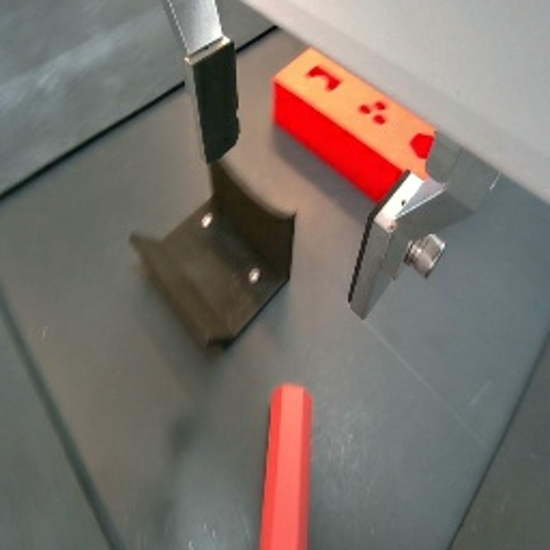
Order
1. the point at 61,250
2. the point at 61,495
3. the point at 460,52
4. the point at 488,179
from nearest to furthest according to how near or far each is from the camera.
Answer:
the point at 460,52
the point at 488,179
the point at 61,495
the point at 61,250

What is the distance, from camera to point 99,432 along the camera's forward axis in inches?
10.92

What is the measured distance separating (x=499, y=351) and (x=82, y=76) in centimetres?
52.7

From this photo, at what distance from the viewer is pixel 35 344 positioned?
1.020 ft

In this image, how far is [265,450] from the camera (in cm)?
27.4

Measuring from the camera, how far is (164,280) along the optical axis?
298mm

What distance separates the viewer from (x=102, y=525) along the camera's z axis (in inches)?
9.79

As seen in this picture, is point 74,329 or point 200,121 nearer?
point 200,121

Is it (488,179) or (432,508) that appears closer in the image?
(488,179)

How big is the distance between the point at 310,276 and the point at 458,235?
17.6 centimetres

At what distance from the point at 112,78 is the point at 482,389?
50.2 centimetres

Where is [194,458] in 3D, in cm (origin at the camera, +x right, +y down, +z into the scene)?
(-6.0, 11.2, 27.0)

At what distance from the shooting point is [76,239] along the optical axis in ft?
1.20

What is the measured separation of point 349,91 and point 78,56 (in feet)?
1.12

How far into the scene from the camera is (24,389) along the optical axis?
10.88 inches

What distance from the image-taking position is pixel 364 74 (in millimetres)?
75

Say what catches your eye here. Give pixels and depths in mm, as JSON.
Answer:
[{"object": "small dark grey fixture", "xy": [220, 263], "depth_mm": 345}]

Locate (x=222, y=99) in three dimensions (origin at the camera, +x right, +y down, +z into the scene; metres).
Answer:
(-0.022, -0.063, 0.160)
